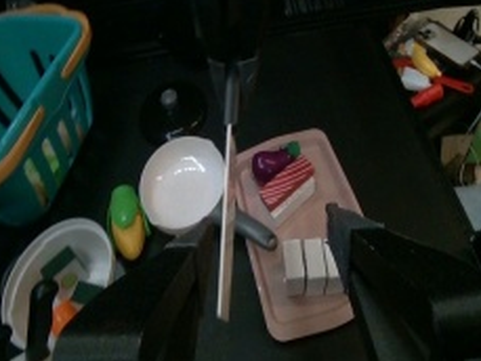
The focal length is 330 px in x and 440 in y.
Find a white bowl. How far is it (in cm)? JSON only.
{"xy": [181, 181], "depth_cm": 46.8}
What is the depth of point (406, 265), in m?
0.089
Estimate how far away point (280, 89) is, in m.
0.565
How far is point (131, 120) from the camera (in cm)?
55.6
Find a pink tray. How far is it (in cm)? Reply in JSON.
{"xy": [288, 317], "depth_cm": 36.8}
